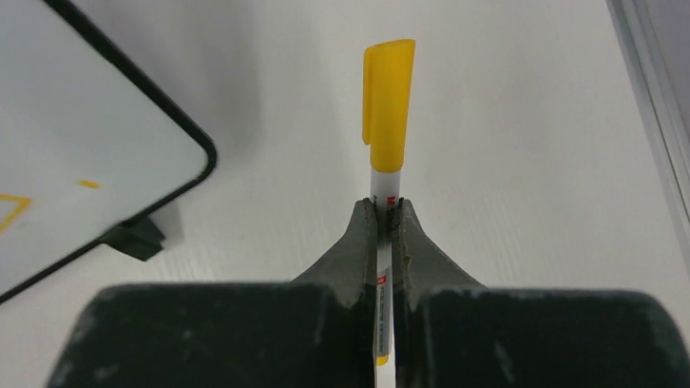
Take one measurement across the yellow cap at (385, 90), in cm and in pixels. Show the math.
Actual size ≈ 4.1 cm
Edges: (377, 171), (390, 42)
Apparent size = sqrt((390 - 377)^2 + (171 - 42)^2) = 130 px
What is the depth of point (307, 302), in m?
0.035
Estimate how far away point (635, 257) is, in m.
0.288
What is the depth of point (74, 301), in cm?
23.6
